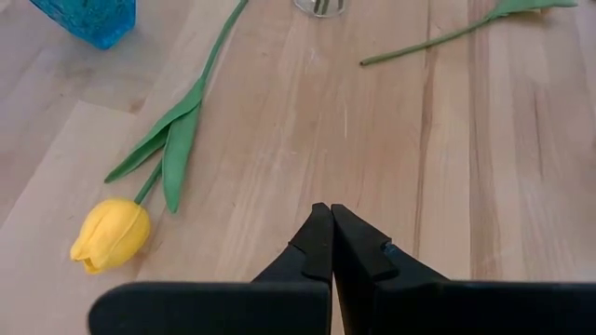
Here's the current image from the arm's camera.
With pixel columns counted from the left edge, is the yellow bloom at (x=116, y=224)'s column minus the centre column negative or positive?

negative

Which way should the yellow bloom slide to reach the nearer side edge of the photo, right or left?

left

